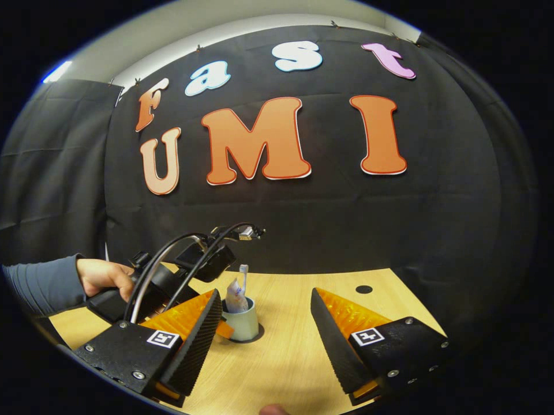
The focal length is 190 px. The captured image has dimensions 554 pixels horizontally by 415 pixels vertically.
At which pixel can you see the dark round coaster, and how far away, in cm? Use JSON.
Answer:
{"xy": [259, 335], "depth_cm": 31.4}

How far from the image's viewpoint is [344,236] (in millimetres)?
564

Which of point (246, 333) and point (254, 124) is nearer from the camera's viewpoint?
point (246, 333)

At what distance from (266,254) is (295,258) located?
107 millimetres

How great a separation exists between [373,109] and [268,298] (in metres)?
0.733

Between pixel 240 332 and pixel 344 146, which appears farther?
pixel 344 146

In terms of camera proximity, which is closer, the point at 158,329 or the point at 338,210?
the point at 158,329

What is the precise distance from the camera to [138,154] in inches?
28.05

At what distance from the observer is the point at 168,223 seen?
72.2cm

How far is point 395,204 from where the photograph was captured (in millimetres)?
494

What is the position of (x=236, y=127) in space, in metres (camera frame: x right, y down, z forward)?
(-0.134, -0.313, 0.562)

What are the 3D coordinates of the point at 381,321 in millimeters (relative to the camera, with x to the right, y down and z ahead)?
(66, 78, 78)

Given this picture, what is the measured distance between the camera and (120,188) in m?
0.723

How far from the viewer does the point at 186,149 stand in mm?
634

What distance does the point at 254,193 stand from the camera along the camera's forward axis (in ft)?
1.969

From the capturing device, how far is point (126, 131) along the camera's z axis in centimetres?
70.2

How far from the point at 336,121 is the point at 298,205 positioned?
328mm

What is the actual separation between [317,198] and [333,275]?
31.5 centimetres
